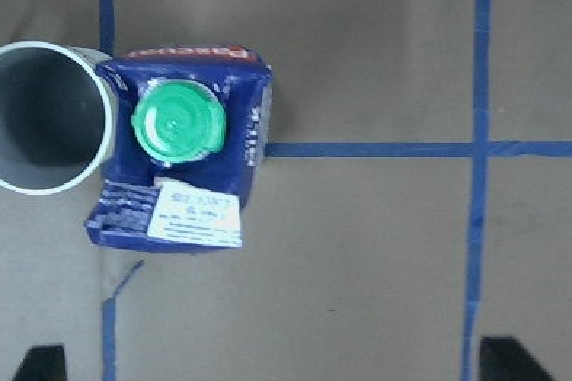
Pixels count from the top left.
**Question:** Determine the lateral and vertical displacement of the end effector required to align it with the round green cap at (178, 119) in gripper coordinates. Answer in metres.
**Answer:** left by 0.027, up by 0.047

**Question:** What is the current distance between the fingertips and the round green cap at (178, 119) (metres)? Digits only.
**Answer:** 0.111

